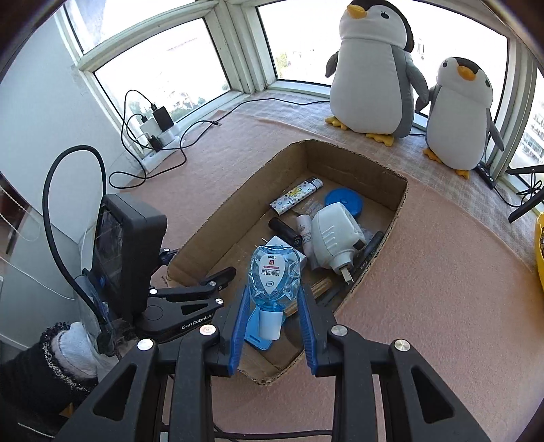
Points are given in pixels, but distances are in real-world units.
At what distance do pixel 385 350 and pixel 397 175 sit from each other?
206mm

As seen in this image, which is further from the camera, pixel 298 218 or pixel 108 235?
pixel 298 218

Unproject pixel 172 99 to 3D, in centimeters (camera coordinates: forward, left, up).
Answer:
(46.7, 29.5, 40.1)

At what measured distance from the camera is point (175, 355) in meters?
0.065

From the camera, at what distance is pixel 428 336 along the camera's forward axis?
0.165m

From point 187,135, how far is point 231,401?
0.601m

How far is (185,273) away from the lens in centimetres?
23.6

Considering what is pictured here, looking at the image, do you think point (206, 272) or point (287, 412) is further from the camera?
point (206, 272)

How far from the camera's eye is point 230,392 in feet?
0.599

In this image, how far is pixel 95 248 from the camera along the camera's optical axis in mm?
131

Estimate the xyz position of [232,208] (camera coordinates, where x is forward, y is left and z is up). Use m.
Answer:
(0.251, 0.049, 0.033)

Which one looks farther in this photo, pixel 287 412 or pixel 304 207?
pixel 304 207

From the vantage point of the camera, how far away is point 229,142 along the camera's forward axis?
42.7cm

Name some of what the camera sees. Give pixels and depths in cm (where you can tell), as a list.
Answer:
- small clear blue bottle [274,272]
- box [374,177]: 23.7 cm

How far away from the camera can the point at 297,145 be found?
0.908ft

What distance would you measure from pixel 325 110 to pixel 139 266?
1.640 ft

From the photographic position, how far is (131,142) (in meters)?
0.410

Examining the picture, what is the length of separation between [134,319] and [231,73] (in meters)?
0.712
